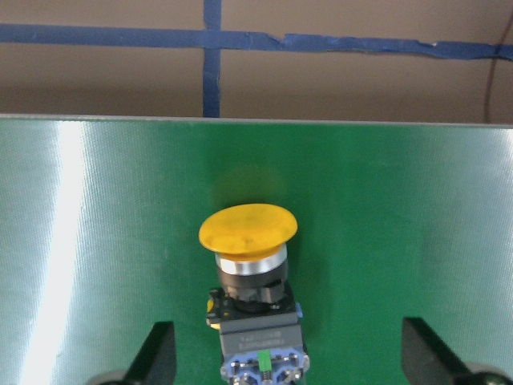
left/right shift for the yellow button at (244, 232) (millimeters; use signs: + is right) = -17
